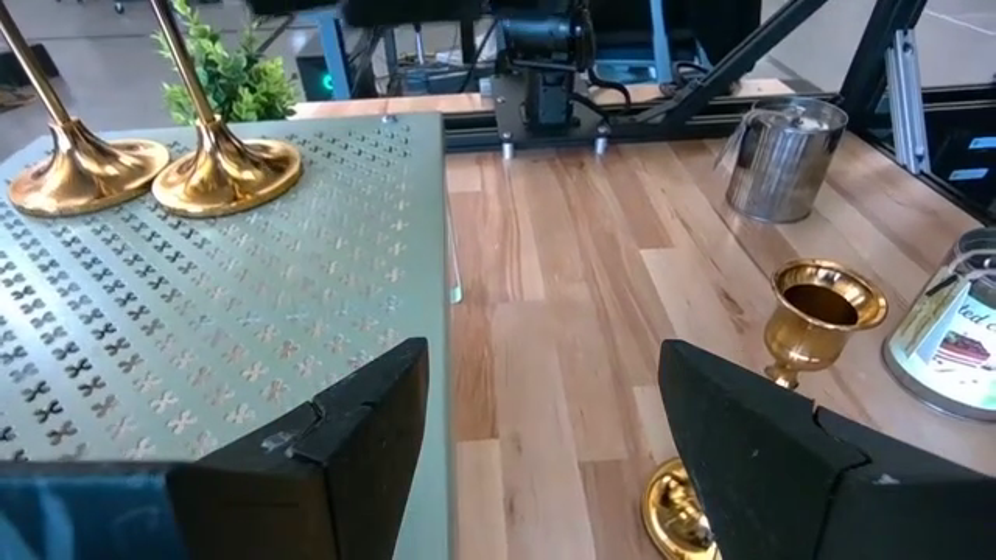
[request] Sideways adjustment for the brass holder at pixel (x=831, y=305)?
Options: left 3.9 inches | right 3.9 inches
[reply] right 3.9 inches
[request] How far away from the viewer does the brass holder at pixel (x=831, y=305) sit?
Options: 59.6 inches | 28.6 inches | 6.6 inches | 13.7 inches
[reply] 6.6 inches
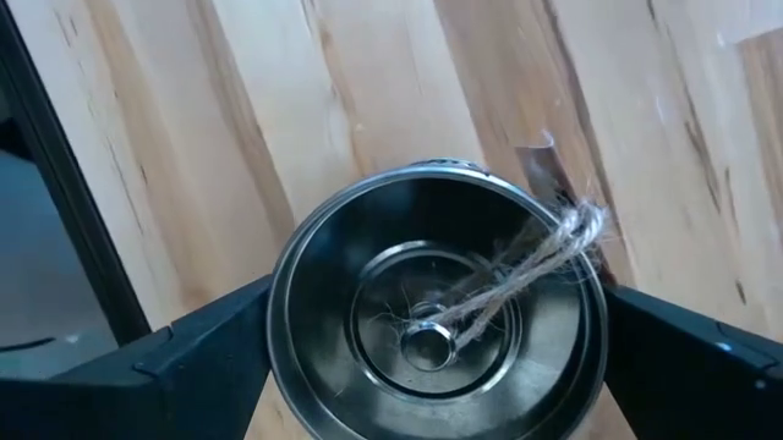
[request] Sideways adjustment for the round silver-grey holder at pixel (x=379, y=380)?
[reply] Left 0.6 inches
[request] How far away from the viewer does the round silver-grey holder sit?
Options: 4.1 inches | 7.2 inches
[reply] 4.1 inches
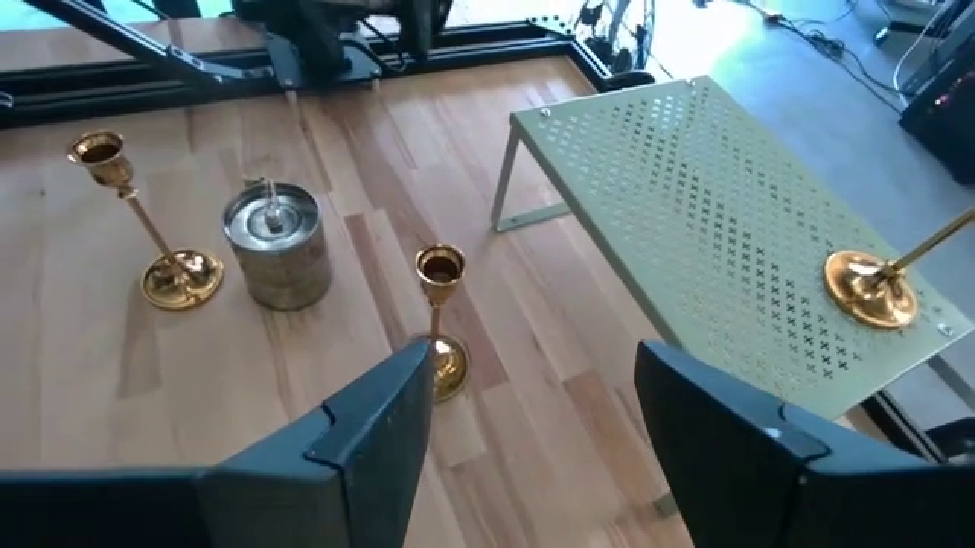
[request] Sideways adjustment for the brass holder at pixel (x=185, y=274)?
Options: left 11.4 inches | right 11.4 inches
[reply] left 11.4 inches
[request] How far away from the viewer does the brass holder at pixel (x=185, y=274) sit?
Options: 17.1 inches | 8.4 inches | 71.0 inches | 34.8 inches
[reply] 17.1 inches
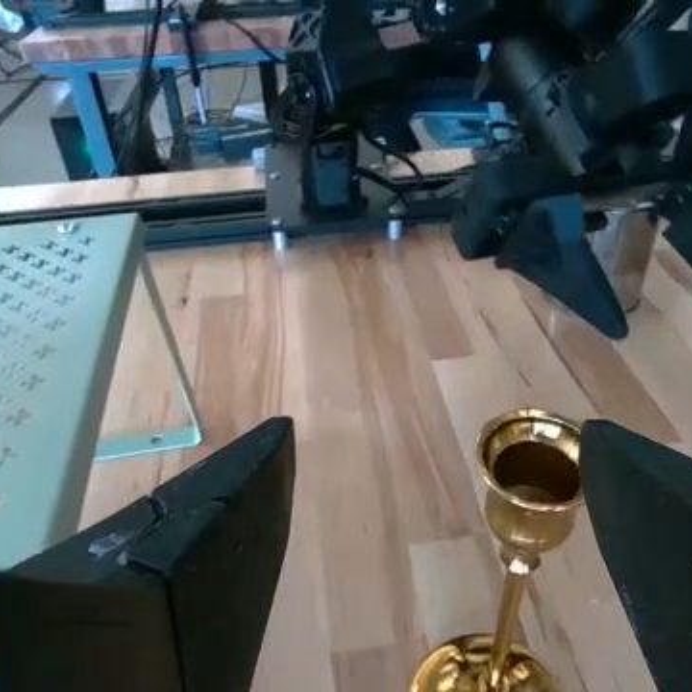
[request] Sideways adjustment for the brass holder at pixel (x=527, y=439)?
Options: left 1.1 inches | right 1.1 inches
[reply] right 1.1 inches
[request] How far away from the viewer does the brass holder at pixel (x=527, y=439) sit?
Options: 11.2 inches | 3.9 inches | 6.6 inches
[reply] 6.6 inches
